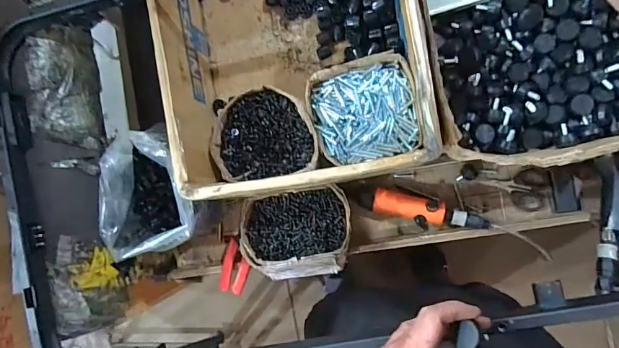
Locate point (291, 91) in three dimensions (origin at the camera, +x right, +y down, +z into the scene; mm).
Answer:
(-31, -140, 698)

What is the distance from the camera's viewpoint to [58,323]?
56.1 cm

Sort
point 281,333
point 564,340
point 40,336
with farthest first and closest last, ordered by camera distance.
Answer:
point 281,333 → point 564,340 → point 40,336

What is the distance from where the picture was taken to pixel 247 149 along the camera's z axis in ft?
2.136

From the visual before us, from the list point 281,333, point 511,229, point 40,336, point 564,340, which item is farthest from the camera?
point 281,333

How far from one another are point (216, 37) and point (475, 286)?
2.616 ft

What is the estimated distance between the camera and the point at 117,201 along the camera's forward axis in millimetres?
605

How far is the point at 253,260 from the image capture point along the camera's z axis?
64.9cm

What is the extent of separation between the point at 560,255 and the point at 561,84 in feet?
2.289

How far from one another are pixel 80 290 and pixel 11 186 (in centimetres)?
16.5

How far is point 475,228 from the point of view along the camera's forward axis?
0.658 m

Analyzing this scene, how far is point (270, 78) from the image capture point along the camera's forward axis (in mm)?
707

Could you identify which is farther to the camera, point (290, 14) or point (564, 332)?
point (564, 332)

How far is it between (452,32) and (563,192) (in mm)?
323

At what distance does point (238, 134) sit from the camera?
64.9 centimetres

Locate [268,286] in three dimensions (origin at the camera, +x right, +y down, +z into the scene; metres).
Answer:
(-0.139, 0.386, 1.408)

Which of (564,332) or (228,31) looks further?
(564,332)

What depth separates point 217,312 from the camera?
1424mm

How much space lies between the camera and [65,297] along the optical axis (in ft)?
1.835

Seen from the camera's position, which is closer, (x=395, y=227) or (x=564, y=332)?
(x=395, y=227)

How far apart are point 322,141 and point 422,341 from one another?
0.327 meters

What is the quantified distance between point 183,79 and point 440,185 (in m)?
0.450

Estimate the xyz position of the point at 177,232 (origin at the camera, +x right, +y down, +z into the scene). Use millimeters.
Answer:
(-192, 85, 596)
